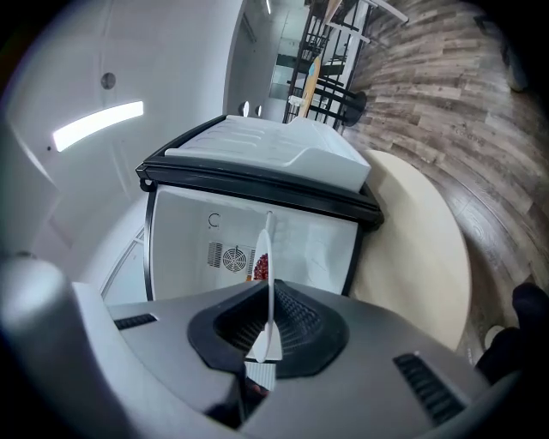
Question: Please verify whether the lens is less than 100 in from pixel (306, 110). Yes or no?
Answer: yes

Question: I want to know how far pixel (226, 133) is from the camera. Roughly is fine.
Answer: 12 in

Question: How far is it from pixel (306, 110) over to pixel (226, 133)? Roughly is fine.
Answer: 62 in

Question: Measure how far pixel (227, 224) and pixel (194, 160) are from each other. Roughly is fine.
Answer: 11 in

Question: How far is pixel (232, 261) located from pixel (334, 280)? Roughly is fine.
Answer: 12 in

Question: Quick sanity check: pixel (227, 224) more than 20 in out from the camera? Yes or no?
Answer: no

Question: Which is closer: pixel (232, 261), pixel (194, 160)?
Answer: pixel (194, 160)

